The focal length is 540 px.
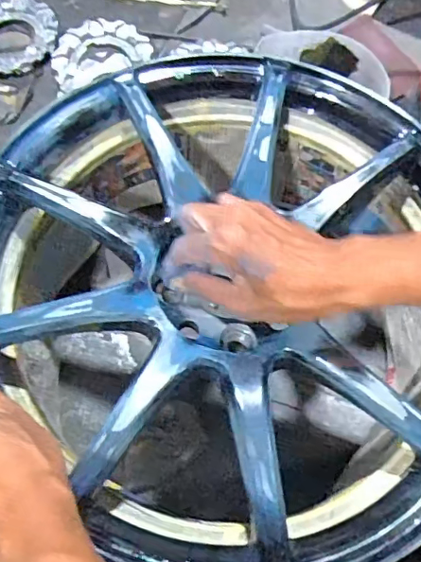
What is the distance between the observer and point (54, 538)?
10.27 inches

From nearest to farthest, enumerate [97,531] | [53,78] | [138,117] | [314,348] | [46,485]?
[46,485] → [97,531] → [314,348] → [138,117] → [53,78]

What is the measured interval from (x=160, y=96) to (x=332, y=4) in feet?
1.352

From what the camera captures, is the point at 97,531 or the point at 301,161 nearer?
the point at 97,531

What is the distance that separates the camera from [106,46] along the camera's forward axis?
2.373 feet

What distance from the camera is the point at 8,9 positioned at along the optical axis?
0.719 m

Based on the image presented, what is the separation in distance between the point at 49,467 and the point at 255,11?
68.2 cm

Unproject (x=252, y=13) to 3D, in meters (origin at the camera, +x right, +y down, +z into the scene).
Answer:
(0.060, -0.383, 0.760)

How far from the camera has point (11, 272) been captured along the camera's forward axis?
45.2 centimetres

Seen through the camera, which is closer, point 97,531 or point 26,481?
point 26,481

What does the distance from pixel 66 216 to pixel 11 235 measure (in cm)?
6.0

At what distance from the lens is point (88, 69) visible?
0.696 meters

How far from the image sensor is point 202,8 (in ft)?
2.472

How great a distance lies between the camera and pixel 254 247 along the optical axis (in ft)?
1.209

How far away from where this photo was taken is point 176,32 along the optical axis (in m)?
0.743

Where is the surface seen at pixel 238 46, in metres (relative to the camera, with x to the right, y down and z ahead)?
(0.040, -0.325, 0.738)

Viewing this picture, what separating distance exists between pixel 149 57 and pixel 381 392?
53.6 cm

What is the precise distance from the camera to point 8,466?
0.317 metres

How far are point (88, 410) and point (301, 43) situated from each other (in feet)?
1.646

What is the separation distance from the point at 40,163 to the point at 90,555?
325 millimetres

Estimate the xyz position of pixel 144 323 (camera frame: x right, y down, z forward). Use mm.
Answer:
(-51, 32, 416)

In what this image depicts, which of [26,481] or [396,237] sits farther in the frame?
[396,237]

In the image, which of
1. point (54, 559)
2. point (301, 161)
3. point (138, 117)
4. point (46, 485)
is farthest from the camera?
point (301, 161)
